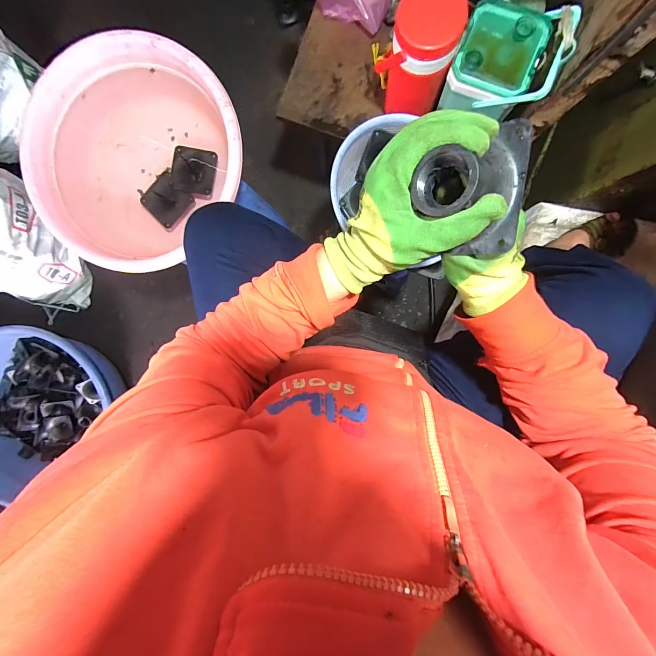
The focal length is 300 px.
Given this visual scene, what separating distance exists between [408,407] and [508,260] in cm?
14.9

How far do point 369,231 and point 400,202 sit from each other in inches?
1.18

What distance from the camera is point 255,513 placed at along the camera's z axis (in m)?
0.144

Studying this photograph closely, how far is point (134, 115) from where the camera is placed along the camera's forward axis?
657 mm

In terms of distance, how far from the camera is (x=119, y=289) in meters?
1.173

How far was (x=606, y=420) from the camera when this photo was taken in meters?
0.280

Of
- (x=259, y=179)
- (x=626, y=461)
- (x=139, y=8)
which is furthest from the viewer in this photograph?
(x=139, y=8)

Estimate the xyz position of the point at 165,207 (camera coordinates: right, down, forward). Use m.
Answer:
(-0.353, -0.261, 0.660)

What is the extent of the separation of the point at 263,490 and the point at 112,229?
739mm

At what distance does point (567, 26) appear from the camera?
44.7 centimetres

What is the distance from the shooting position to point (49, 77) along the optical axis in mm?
585

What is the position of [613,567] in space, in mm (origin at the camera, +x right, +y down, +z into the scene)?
(163, 137, 174)

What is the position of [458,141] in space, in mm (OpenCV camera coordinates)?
(87, -124, 202)

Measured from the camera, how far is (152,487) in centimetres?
14.0

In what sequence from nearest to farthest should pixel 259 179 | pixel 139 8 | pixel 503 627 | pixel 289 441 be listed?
pixel 503 627, pixel 289 441, pixel 259 179, pixel 139 8

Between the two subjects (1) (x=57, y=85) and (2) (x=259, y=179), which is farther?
(2) (x=259, y=179)

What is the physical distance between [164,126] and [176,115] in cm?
3.7

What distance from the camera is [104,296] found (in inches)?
47.21

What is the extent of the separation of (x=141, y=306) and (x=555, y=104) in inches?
52.53

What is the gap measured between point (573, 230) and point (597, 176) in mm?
109

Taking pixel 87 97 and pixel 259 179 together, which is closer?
pixel 87 97

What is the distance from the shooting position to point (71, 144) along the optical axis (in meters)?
0.636

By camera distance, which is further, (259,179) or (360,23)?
(259,179)
